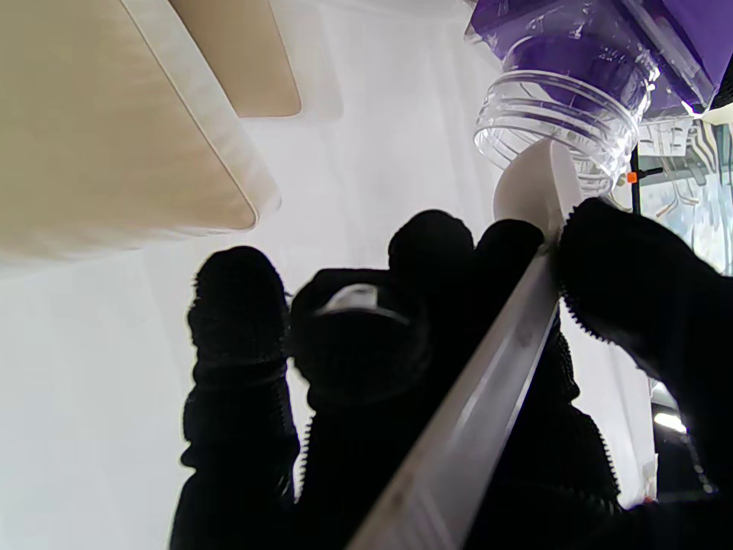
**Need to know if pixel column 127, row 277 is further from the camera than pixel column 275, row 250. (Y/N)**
N.

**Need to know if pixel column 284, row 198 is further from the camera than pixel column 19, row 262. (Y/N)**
Y.

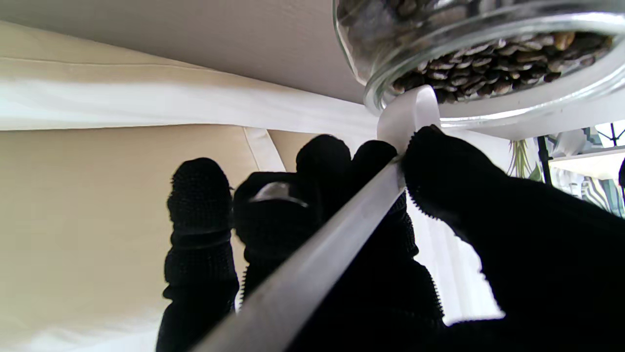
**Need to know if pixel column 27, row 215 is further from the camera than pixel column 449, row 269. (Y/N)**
N.

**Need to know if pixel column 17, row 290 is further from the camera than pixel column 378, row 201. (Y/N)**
Y.

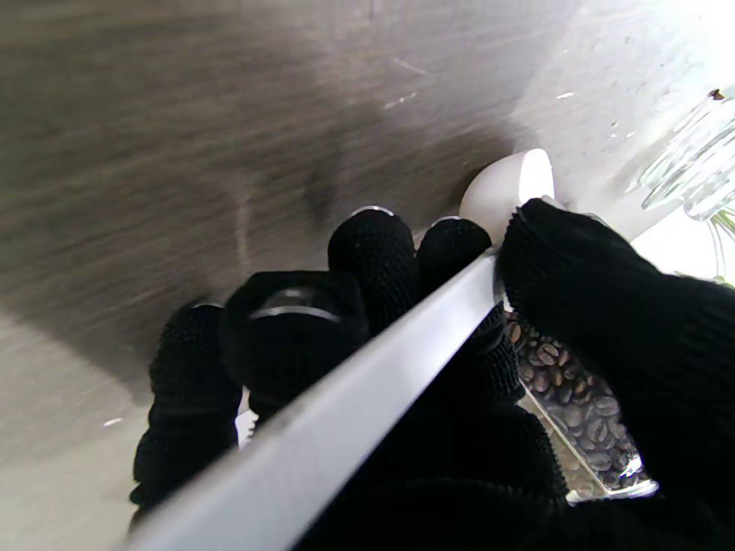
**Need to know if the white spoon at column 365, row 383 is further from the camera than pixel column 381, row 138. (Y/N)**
N.

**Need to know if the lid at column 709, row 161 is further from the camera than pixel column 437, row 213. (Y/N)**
Y.

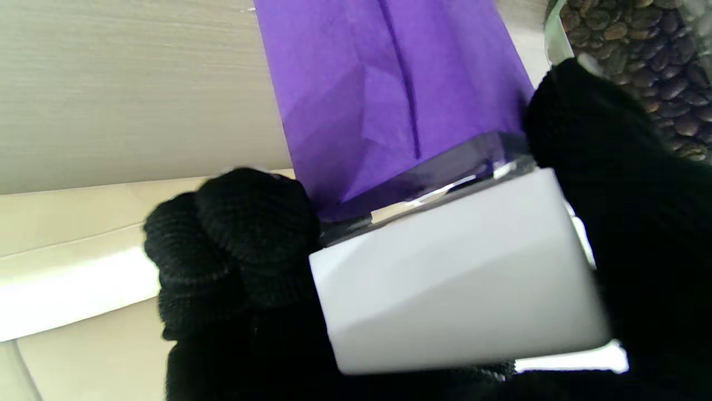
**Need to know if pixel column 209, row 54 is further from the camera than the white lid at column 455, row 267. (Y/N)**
Y.

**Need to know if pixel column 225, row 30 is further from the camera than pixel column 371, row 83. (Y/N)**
Y.

